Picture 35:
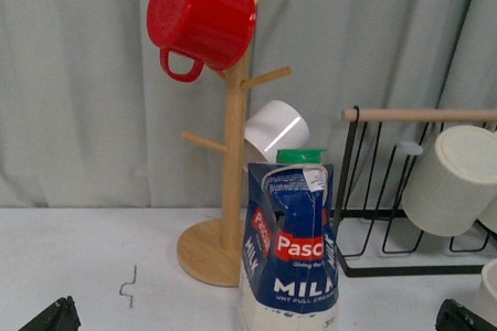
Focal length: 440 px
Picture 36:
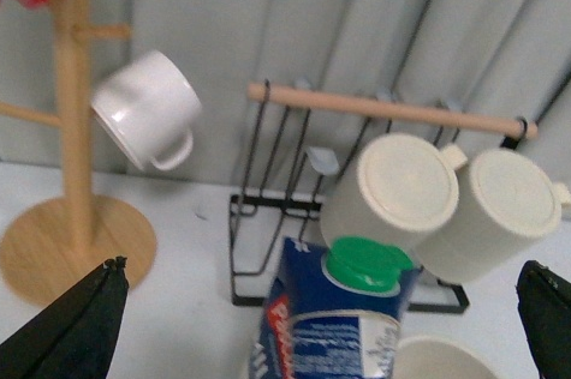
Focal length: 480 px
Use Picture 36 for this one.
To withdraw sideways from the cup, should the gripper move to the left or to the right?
right

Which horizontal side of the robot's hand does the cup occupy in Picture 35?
right

